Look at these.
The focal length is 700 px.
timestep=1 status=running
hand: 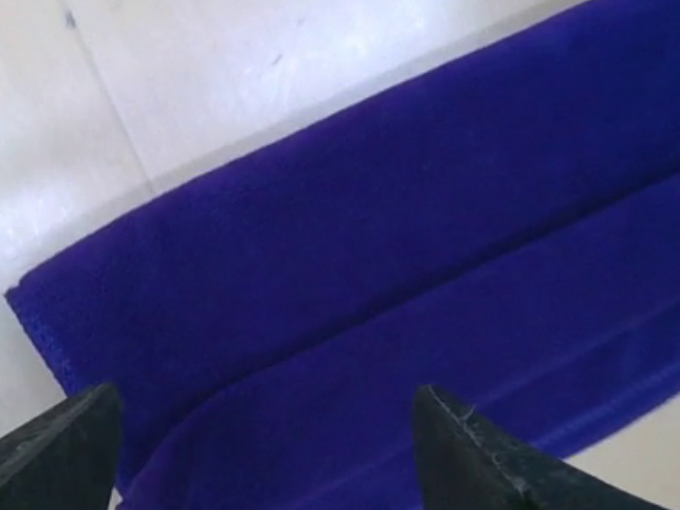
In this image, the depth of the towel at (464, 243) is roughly 23cm.
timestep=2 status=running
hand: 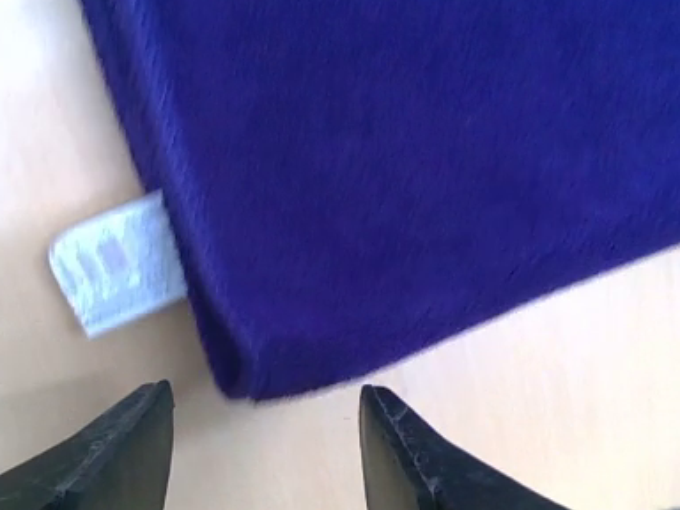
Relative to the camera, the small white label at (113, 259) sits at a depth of 16cm.
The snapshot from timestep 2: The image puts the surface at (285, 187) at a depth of 16cm.
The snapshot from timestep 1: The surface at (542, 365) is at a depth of 23cm.
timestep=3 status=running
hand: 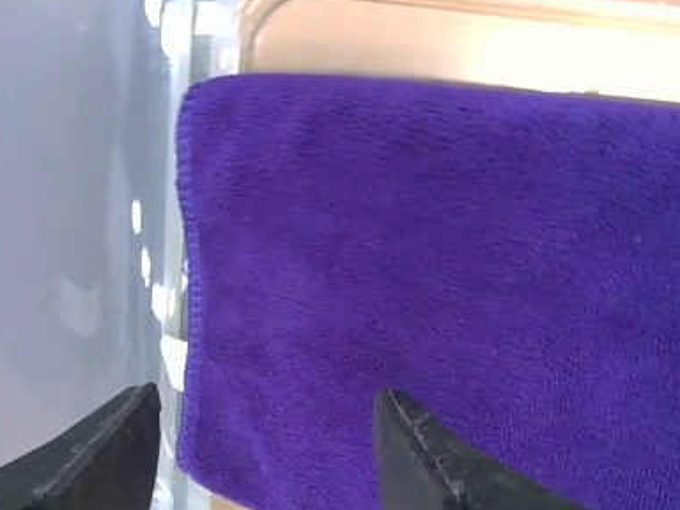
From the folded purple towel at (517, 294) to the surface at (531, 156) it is 3cm.
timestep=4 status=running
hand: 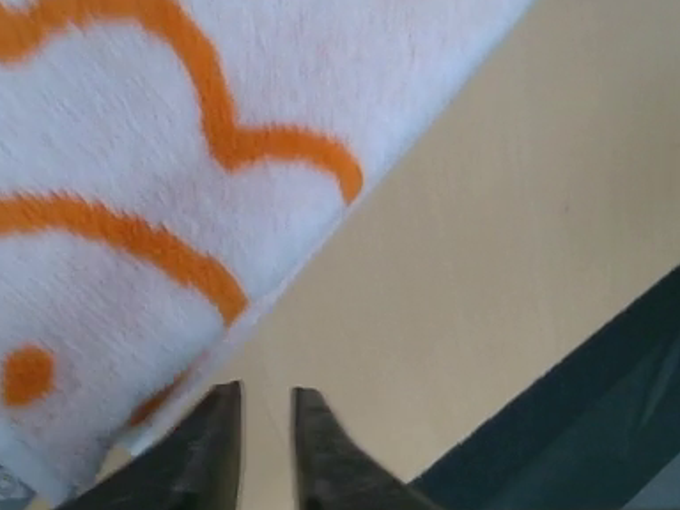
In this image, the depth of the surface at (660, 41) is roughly 23cm.
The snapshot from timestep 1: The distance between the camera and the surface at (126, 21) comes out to 20cm.
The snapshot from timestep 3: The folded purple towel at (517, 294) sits 18cm from the camera.
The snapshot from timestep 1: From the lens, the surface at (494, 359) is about 23cm away.
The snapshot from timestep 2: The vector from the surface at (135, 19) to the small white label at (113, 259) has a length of 5cm.
